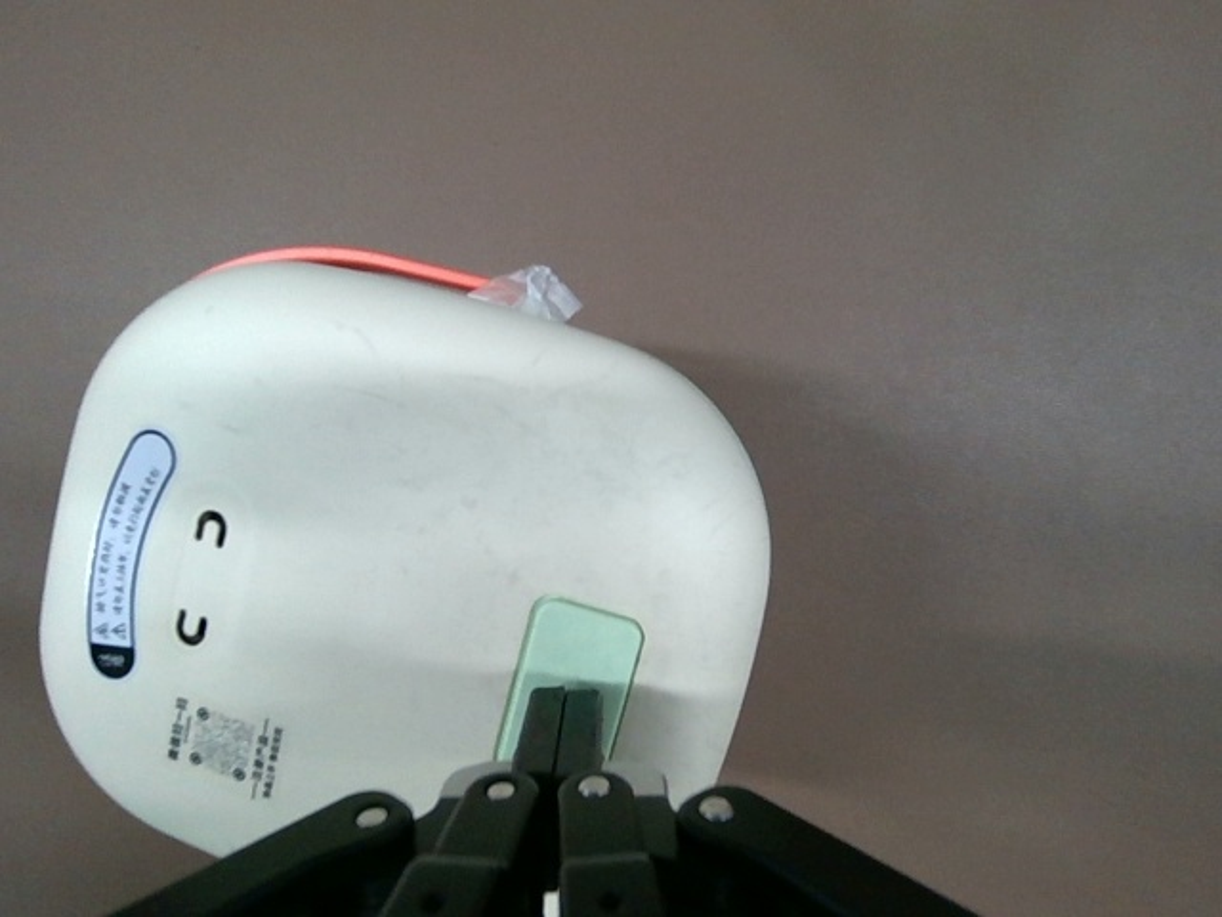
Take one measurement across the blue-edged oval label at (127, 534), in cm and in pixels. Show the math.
Physical size ≈ 6.2 cm
Edges: (99, 669), (150, 430)
Size in pixels = √((150 − 99)² + (669 − 430)²) = 244 px
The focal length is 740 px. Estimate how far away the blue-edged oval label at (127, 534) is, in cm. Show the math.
Depth = focal length × physical size / size in pixels = 740 × 6.2 / 244 = 18.8 cm
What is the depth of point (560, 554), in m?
0.161
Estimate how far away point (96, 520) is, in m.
0.177
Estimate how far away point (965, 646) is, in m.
0.324
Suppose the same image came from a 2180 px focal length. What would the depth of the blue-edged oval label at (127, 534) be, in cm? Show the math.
Depth = focal length × physical size / size in pixels = 2180 × 6.2 / 244 = 55.4 cm
